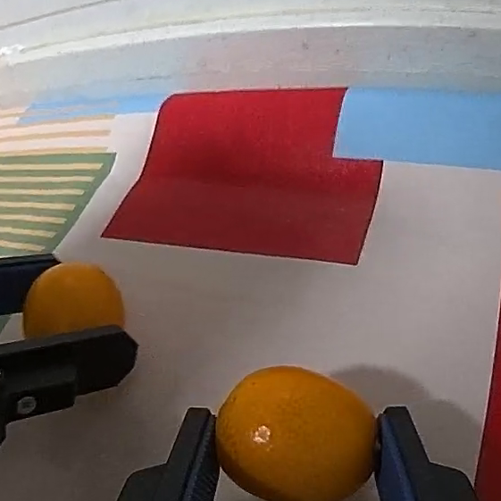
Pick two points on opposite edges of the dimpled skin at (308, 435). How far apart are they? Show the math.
Actual span ≈ 3.2 cm
Edge pixels: (216, 435), (374, 435)
Apparent span = 374 - 216 = 158 px
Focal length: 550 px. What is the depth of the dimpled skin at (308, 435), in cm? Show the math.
Depth = focal length × actual span / apparent span = 550 × 3.2 / 158 = 11.1 cm
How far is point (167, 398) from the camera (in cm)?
15.7
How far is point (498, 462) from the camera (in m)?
0.125
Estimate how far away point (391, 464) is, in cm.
9.6
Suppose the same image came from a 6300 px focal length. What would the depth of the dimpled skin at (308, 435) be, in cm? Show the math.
Depth = focal length × actual span / apparent span = 6300 × 3.2 / 158 = 127.6 cm
